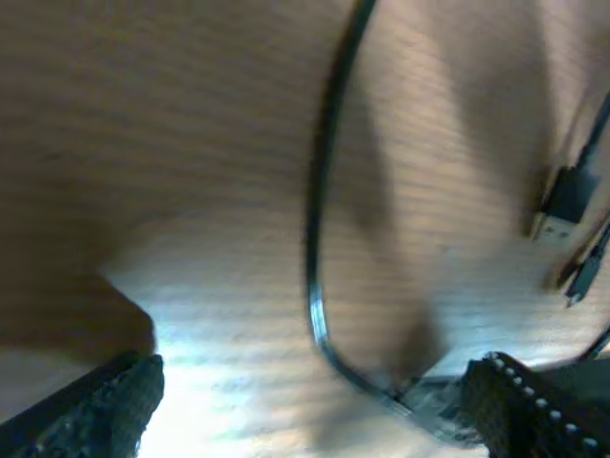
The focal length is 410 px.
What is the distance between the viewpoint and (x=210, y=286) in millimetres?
104

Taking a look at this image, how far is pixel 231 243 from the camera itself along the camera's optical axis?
10.5cm

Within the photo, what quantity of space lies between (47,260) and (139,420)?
41mm

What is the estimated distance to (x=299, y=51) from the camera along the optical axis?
0.101m

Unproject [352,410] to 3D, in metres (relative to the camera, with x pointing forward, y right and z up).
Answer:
(0.143, 0.017, -0.063)

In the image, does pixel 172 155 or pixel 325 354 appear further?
pixel 325 354

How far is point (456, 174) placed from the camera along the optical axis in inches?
5.59

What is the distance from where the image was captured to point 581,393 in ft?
0.391

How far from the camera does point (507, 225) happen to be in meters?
0.165

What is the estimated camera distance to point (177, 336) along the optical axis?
103 mm

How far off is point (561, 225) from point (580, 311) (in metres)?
0.077

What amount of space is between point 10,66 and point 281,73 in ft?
0.178

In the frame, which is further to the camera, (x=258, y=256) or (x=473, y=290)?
(x=473, y=290)

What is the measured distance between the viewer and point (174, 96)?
0.293 feet

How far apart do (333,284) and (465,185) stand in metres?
0.062

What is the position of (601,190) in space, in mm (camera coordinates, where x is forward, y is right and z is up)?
(201, 148, 19)

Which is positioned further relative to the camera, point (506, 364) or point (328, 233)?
point (328, 233)

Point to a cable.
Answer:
[315,255]
